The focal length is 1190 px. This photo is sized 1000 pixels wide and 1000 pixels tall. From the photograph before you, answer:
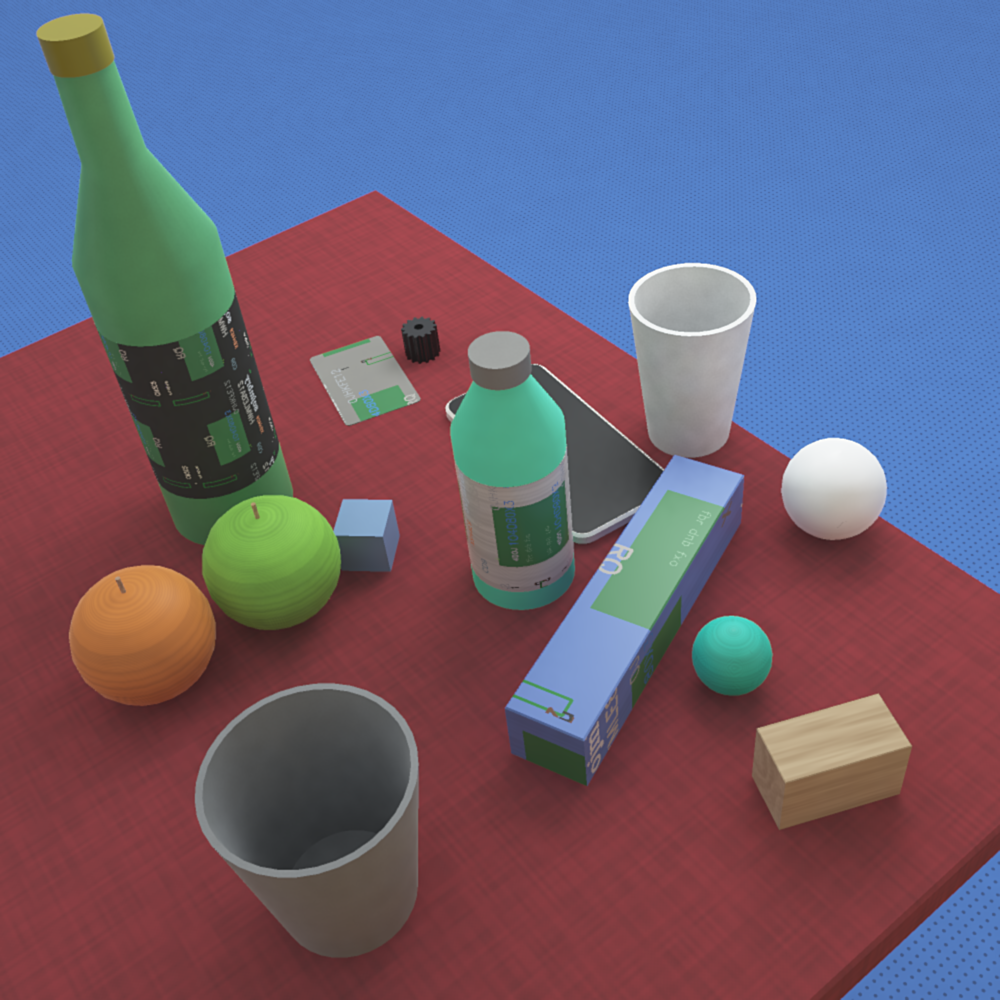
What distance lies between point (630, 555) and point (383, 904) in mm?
225

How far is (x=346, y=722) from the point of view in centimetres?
52.1

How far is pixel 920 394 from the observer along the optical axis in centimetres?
171.7

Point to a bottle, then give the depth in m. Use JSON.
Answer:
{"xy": [513, 478], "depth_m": 0.591}

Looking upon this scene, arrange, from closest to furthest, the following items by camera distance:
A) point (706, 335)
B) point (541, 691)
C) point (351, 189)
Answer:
point (541, 691) → point (706, 335) → point (351, 189)

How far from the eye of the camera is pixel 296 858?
55.5cm

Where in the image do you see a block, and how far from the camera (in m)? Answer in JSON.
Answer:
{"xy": [830, 761], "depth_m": 0.527}

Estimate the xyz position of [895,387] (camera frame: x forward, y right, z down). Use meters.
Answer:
(1.734, 0.578, -0.164)

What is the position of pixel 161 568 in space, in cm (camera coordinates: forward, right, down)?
(62.5, -17.9, 3.6)

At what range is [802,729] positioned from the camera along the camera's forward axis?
0.540m

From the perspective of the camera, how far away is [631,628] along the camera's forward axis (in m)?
0.593

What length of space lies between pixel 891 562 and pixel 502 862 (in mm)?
277

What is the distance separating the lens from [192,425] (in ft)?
2.141

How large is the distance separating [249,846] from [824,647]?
30.8 centimetres

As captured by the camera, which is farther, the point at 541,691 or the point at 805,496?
the point at 805,496

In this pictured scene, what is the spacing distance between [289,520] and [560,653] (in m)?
0.163

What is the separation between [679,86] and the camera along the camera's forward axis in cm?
249.6

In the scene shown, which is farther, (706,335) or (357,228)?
(357,228)

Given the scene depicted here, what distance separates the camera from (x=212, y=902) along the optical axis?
54.9cm
